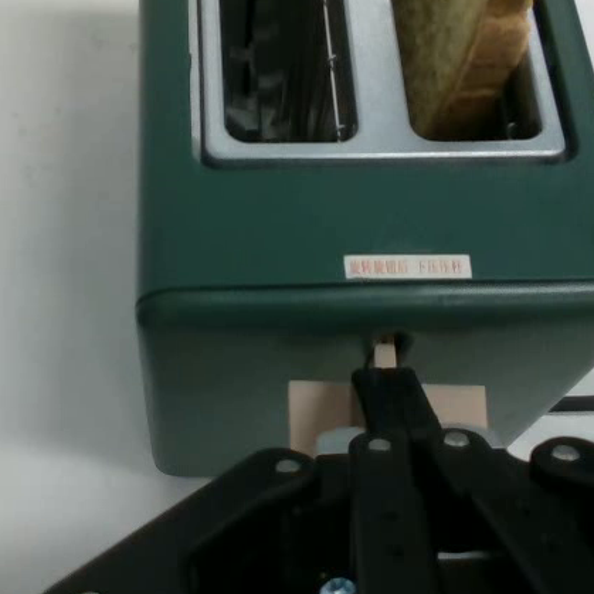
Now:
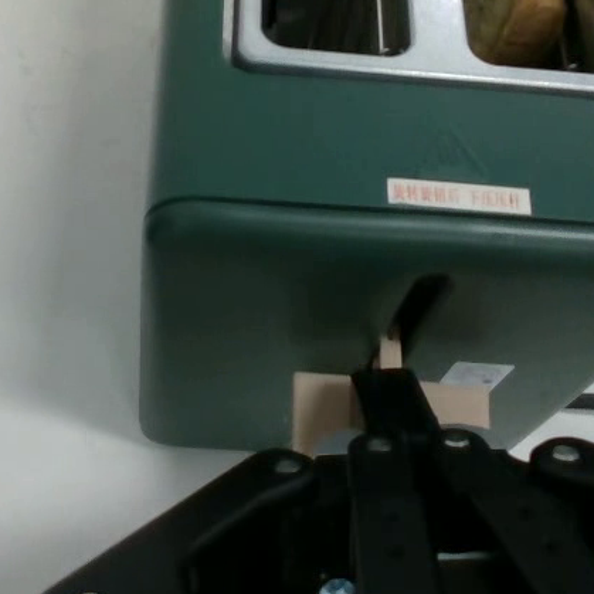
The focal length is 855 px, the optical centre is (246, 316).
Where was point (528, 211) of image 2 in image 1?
[469, 275]
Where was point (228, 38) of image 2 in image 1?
[197, 138]
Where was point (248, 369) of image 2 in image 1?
[244, 415]
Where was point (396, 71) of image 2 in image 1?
[347, 155]
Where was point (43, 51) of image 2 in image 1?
[37, 112]
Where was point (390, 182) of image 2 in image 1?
[347, 259]
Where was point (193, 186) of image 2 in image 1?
[175, 278]
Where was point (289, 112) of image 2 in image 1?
[255, 202]
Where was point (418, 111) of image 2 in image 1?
[369, 190]
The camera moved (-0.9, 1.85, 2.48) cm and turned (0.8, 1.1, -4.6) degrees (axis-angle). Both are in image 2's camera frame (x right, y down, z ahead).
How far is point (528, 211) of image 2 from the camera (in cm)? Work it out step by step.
In image 1: (469, 275)
Lens distortion: small
Without the rotation = (469, 275) rotated by (-0.8, -1.1, 4.6) degrees = (454, 304)
Shift in y = 304 - 211 = 93 px
Pixels from centre = 304 - 316 = -12 px
Depth = (focal length · move down - pixels from centre · move ahead) / shift = (855 · 1.85 - (-12) · 2.48) / 93 = (1581.75 - (-29.76)) / 93 = 1611.51 / 93 = 17.3 cm
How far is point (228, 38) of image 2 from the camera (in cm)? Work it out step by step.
In image 1: (197, 138)
Lens distortion: small
Without the rotation = (197, 138) rotated by (-0.8, -1.1, 4.6) degrees = (195, 146)
Shift in y = 146 - 38 = 108 px
Pixels from centre = 146 - 316 = -170 px
Depth = (focal length · move down - pixels from centre · move ahead) / shift = (855 · 1.85 - (-170) · 2.48) / 108 = (1581.75 - (-421.6)) / 108 = 2003.35 / 108 = 18.5 cm
